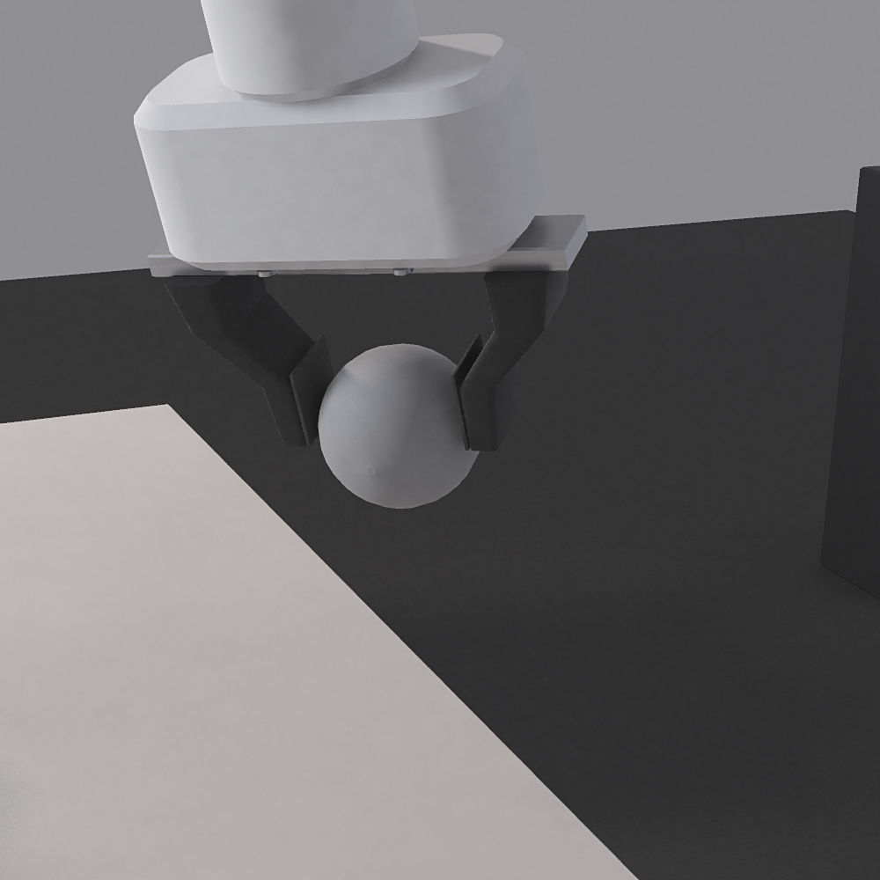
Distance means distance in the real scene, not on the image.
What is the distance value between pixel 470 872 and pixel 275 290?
4476 mm

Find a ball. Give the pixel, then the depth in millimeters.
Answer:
[394,427], 412 millimeters

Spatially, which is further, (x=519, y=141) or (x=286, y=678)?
(x=286, y=678)

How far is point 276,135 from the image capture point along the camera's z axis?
1.220 feet

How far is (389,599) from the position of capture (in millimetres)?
2971

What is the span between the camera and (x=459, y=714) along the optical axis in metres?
0.68

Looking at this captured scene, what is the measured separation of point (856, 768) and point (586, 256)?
320.7 centimetres

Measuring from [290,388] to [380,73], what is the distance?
3.54 inches

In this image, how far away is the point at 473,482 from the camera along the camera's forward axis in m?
3.52

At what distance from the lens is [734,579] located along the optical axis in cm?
308.2

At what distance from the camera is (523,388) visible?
4138 millimetres

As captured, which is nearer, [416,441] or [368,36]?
[368,36]

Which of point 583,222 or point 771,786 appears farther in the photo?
point 771,786

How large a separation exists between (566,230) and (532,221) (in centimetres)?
1.1

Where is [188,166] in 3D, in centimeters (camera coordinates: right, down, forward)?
(-5.6, -6.1, 38.4)

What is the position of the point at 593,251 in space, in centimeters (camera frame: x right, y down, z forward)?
(49.8, -61.2, 555.4)

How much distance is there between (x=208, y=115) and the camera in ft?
1.24

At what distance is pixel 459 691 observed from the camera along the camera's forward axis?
2.66 meters
